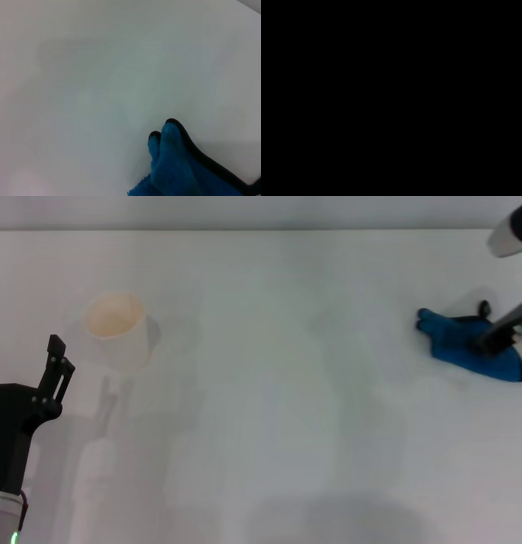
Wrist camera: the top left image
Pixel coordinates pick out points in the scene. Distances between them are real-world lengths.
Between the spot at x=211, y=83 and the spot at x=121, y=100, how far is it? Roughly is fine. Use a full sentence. The Euclidean distance from the spot at x=121, y=100 to the spot at x=211, y=83 measures 9 centimeters.
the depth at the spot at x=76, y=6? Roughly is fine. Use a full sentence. In this image, the depth of the spot at x=76, y=6 is roughly 26 centimeters.
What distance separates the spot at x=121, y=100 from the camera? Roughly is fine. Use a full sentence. The camera's distance to the spot at x=121, y=100 comes out to 23 centimeters.
